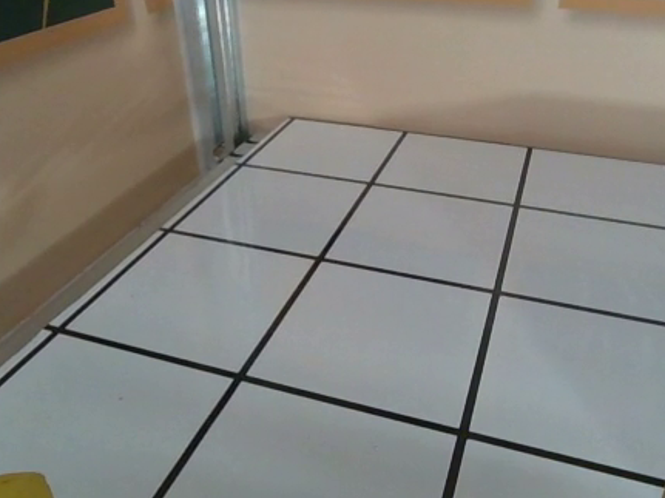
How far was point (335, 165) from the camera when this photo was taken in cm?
45.4

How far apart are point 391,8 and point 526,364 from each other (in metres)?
0.308

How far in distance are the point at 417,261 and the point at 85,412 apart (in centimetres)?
18.7

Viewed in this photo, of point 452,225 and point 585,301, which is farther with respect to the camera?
point 452,225

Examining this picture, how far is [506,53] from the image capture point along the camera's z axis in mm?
455

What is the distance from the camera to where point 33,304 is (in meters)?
0.387

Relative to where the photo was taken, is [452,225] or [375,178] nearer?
[452,225]

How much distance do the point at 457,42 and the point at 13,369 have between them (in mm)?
369

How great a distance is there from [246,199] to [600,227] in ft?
0.746

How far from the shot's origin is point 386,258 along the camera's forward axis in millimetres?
348

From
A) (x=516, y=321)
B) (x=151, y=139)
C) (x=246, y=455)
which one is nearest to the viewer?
(x=246, y=455)

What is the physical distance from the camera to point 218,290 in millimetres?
325

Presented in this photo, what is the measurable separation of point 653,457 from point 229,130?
0.421 metres

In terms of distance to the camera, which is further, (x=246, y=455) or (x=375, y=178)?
(x=375, y=178)

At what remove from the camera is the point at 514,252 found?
1.156ft

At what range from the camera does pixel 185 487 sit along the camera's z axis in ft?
0.723

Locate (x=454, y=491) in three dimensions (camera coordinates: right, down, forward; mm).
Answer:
(45, 89, 217)

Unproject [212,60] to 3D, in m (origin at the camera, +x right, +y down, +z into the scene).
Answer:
(-0.098, -0.154, 0.509)

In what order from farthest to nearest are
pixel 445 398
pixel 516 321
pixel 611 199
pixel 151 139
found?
pixel 151 139 → pixel 611 199 → pixel 516 321 → pixel 445 398

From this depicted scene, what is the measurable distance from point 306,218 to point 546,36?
222mm

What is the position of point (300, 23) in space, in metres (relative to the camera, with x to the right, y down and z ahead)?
(-0.026, -0.180, 0.498)

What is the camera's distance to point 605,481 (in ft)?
0.717

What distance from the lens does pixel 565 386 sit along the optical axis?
26.0cm
